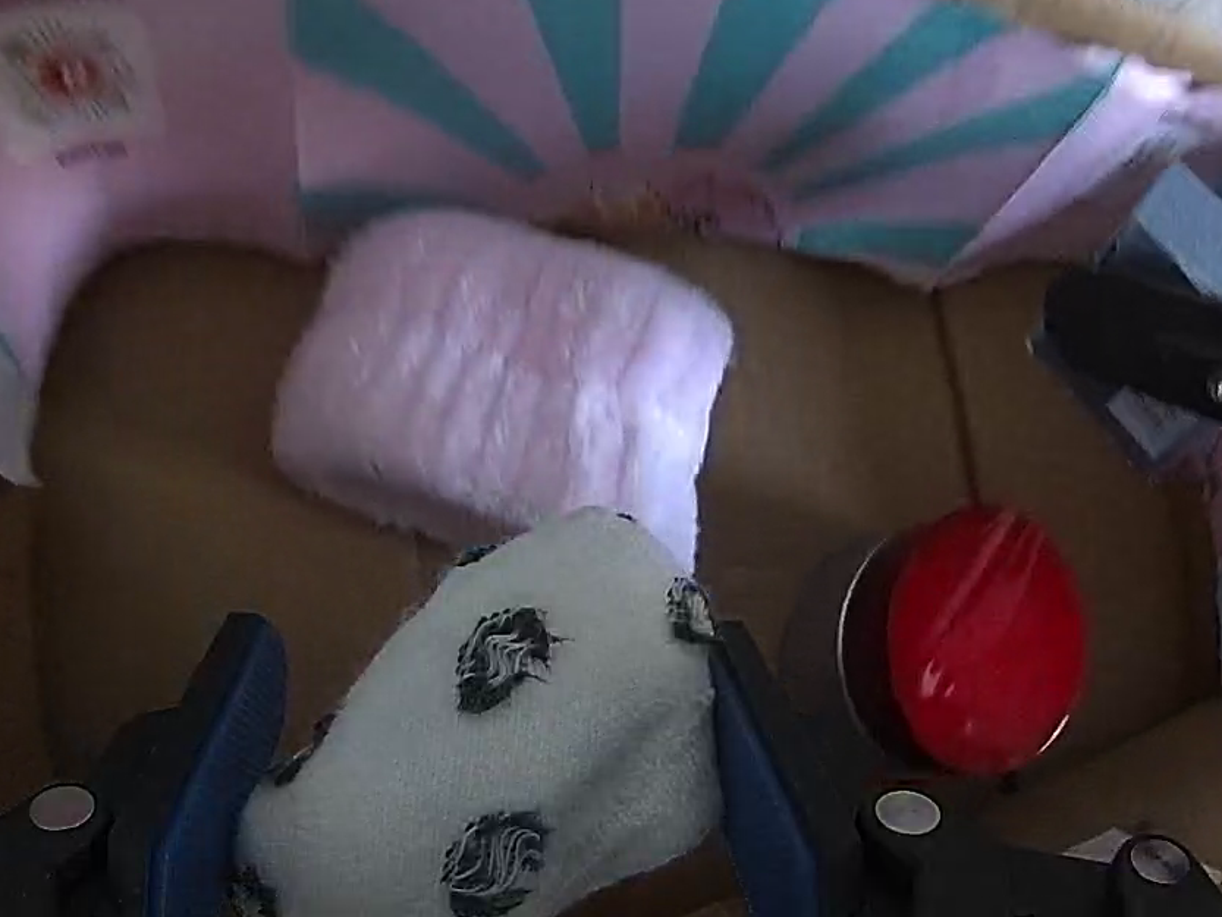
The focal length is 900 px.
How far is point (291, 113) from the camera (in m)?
0.142
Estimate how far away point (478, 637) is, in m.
0.105
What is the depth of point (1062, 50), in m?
0.118
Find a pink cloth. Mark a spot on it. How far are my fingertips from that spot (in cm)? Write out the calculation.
Where the fingertips would meet: at (486, 677), depth ≈ 13.1 cm
Pink cloth: at (467, 429), depth ≈ 15.1 cm
Forward = object depth - fingertip depth = 15.1 - 13.1 = 2.0 cm
Right of the fingertips ≈ -0.3 cm
Down from the fingertips ≈ -3.7 cm
Total distance = √(forward² + right² + down²) = √(2.0² + (-0.3)² + (-3.7)²) = 4.2 cm
